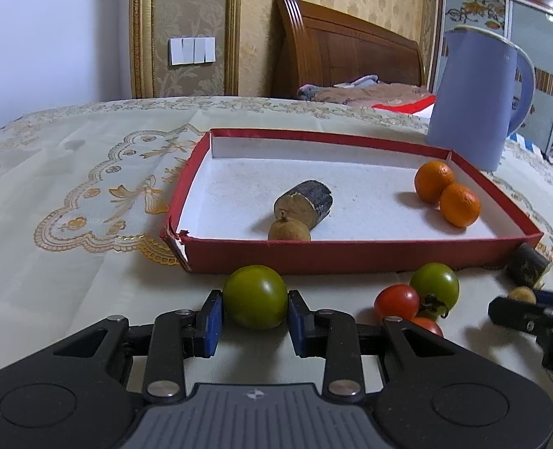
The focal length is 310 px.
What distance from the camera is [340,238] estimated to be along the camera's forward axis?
0.240 meters

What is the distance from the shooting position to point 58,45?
611 mm

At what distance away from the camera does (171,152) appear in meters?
0.341

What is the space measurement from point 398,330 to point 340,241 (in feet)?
0.309

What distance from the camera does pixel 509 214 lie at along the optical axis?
26.4cm

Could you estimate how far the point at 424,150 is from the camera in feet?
1.192

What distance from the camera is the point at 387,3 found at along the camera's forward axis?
1.689m

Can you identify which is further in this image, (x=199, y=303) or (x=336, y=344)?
(x=199, y=303)

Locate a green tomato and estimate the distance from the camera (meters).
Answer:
(256,296), 0.139 meters

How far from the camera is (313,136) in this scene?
344 millimetres

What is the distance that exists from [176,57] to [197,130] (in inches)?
23.89

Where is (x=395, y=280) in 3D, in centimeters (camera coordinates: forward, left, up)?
(20.2, -8.3, -3.8)

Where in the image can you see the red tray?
(361, 252)

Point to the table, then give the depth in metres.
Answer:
(51, 180), 0.281 metres

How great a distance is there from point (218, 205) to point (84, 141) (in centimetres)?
27.9

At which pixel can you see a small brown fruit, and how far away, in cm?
(289,230), 20.1 cm

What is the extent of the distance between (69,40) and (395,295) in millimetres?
996

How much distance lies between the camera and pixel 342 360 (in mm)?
74

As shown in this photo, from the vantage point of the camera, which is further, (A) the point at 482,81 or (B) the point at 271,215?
(A) the point at 482,81

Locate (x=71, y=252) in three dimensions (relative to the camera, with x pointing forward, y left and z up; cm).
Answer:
(19.5, 15.4, -2.2)

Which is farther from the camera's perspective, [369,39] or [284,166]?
[369,39]
